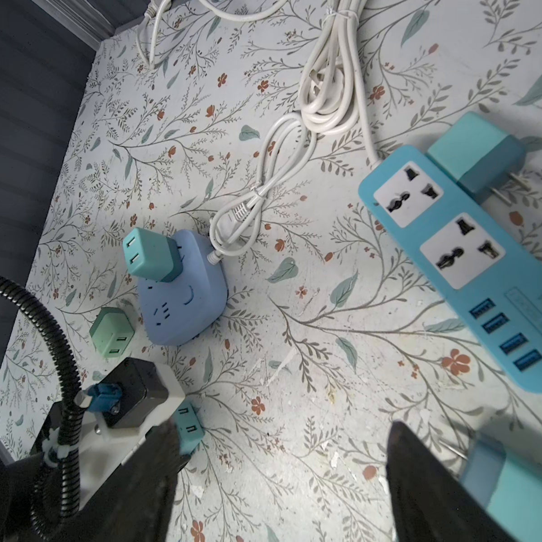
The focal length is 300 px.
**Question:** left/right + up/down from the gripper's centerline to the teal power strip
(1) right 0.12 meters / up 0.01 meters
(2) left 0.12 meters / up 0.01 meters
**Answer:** 1

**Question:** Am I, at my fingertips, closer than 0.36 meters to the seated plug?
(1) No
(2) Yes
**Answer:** 2

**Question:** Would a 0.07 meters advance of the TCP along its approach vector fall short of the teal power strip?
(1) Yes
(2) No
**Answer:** 1

